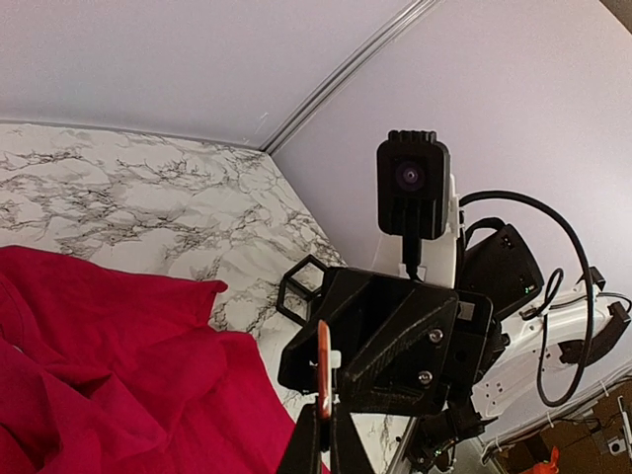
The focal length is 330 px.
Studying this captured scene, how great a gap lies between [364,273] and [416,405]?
0.073m

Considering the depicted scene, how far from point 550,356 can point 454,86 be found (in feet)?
1.970

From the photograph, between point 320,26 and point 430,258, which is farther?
point 320,26

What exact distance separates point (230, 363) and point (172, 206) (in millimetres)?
258

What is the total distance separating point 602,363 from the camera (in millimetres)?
579

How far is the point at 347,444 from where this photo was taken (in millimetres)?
68

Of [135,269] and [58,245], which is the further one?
[135,269]

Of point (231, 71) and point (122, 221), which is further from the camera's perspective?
point (231, 71)

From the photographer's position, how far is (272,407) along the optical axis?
377 mm

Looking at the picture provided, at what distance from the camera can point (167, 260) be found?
1.341ft

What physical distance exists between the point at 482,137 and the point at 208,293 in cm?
63.8

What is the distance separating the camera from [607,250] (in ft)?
1.810

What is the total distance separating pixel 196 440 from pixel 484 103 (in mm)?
802

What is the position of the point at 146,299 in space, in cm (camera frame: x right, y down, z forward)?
(-19.7, 6.3, 33.6)

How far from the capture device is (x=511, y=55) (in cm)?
59.8

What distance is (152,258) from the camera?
39.0 cm

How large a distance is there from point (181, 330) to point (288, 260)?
29.9 centimetres

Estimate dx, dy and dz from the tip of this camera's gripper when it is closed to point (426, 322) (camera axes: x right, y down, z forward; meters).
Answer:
(0.044, -0.019, 0.043)

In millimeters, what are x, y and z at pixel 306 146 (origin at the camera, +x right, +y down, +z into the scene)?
(-42, -257, 860)

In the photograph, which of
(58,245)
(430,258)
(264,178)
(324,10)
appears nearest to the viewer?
(430,258)

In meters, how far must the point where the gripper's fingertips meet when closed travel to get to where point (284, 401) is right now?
0.351

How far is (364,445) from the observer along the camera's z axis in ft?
1.475

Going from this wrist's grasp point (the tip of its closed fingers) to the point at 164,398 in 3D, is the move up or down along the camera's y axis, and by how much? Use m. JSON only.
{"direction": "down", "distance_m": 0.089}

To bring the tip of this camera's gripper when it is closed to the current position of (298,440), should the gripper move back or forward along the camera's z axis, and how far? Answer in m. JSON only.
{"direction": "back", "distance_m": 0.022}

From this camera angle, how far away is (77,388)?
186 mm

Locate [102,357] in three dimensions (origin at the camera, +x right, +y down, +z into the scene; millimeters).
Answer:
(-211, 110, 259)

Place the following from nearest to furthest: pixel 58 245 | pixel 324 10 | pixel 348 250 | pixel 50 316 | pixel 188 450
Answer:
pixel 50 316 < pixel 188 450 < pixel 58 245 < pixel 324 10 < pixel 348 250
